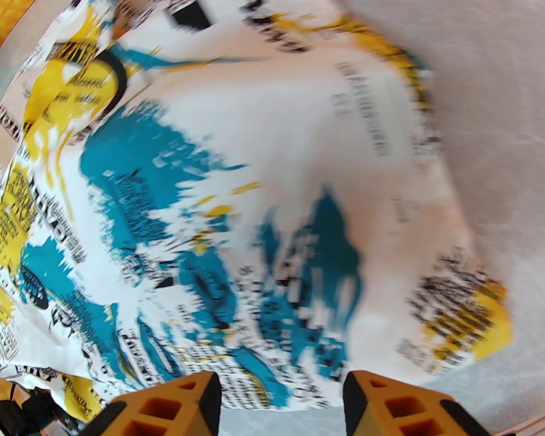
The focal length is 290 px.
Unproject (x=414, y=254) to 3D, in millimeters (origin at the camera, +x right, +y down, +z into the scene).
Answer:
(70, 11, 130)

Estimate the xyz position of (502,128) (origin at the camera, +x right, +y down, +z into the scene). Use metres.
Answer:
(0.132, -0.060, 0.113)

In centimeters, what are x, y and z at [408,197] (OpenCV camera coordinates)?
(6.7, -1.7, 13.1)

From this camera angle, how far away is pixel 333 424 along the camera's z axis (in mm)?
164

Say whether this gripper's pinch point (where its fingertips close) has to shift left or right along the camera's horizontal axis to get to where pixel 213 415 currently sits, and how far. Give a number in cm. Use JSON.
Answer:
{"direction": "left", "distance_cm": 2.2}

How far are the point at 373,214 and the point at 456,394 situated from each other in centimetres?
14.2

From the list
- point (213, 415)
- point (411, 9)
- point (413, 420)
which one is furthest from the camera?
point (411, 9)

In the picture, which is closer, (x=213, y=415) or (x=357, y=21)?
(x=213, y=415)

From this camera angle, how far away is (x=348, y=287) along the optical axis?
0.439 ft

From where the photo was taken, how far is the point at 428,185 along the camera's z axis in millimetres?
129

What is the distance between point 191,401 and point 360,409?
0.05 m

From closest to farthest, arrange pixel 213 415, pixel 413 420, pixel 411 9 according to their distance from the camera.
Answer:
pixel 413 420 → pixel 213 415 → pixel 411 9

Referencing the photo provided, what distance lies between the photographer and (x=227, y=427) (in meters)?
0.18

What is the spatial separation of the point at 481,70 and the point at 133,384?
1.114 ft

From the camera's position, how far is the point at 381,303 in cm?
13.1

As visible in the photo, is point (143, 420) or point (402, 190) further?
point (402, 190)

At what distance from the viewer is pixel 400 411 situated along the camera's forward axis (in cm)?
6.6

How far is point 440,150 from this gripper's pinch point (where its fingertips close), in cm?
13.1

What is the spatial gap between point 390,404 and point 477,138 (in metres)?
0.14

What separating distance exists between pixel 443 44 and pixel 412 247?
122 millimetres

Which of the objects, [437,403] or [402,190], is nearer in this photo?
[437,403]

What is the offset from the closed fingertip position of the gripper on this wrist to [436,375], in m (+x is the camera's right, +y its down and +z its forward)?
(0.091, 0.034, 0.038)

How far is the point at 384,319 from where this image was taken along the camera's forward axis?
0.13 m

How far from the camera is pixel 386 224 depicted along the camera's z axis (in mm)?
131

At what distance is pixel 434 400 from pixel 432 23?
0.19 metres

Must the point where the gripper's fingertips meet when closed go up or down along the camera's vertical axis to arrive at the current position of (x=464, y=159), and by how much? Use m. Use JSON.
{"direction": "up", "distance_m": 0.088}

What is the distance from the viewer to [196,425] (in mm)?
61
